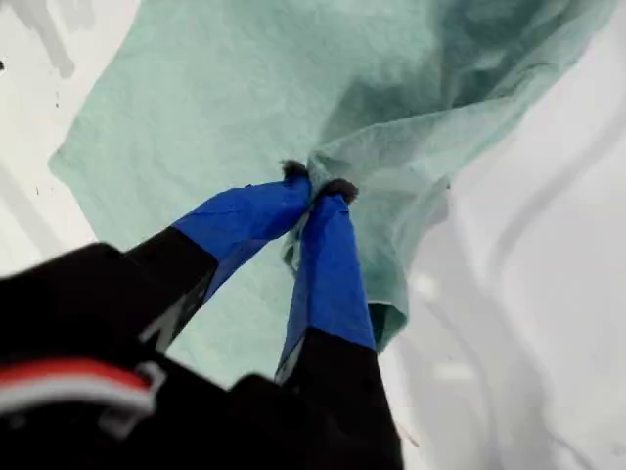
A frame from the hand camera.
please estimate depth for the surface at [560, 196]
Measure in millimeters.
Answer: 213mm
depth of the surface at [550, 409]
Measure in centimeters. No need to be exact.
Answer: 24cm
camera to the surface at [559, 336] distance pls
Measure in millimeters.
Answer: 231mm
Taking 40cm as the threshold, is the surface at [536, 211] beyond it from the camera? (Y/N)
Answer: N
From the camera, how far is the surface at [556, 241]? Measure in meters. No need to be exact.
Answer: 0.22m
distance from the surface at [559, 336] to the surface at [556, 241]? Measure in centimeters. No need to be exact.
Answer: 5cm
